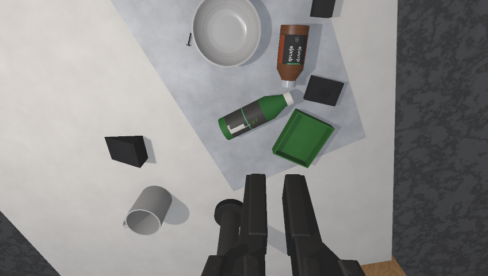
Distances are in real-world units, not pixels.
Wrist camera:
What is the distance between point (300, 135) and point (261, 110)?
approximately 131 mm

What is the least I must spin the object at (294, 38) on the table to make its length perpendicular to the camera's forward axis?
approximately 88 deg

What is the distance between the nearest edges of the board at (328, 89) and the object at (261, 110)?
approximately 26 mm

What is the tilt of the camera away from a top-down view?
approximately 24 deg

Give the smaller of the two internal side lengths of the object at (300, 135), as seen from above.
approximately 86 mm

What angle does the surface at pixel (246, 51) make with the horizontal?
approximately 47 deg

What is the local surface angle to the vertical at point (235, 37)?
approximately 90 deg

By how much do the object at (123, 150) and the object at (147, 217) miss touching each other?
approximately 83 mm

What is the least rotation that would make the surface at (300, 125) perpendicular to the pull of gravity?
approximately 0 deg

